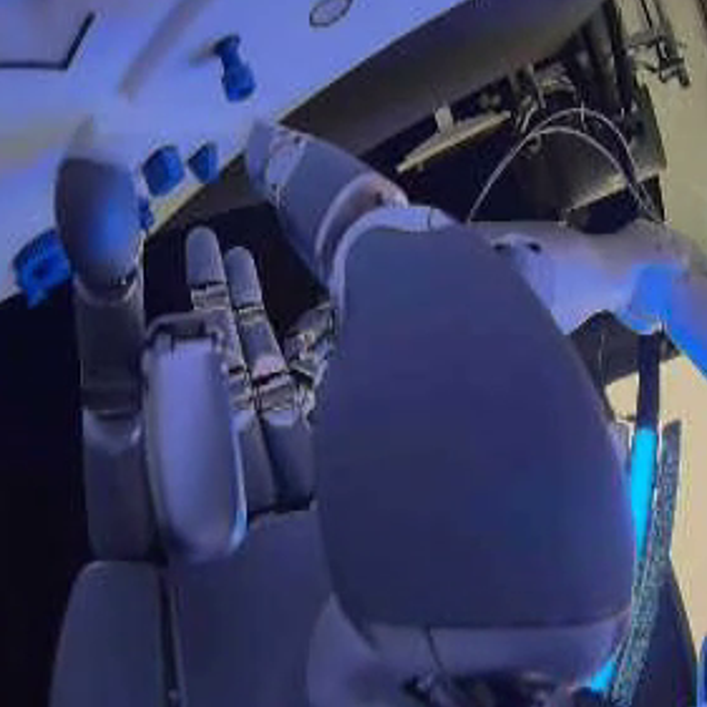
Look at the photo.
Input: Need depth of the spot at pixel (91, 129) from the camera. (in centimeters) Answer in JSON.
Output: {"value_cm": 10.9}
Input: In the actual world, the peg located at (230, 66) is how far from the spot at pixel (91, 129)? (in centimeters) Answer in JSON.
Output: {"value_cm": 6.9}
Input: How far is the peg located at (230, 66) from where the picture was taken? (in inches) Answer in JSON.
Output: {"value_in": 4.4}
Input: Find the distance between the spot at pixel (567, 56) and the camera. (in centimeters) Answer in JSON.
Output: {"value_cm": 43.6}
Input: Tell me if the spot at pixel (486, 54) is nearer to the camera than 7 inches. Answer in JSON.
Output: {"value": false}
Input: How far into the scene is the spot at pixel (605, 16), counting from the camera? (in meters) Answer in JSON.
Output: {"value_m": 0.361}
